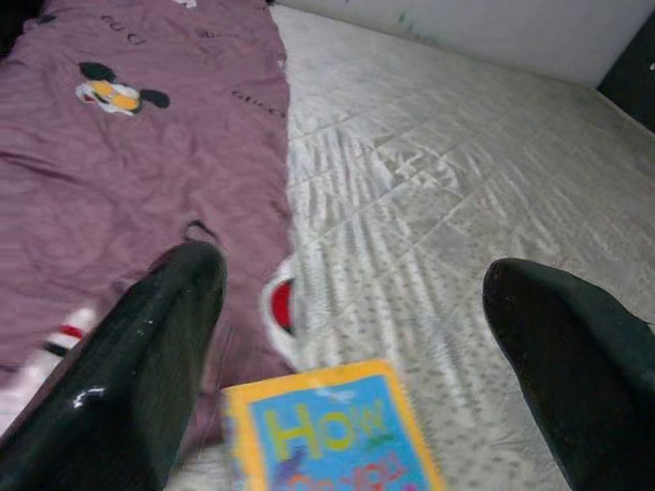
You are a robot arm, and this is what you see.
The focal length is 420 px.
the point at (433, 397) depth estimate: 41.9 cm
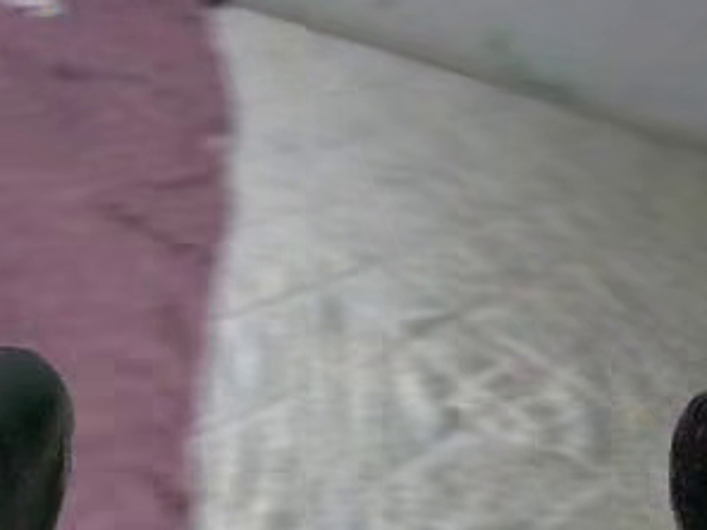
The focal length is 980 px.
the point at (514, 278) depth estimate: 95.5 cm
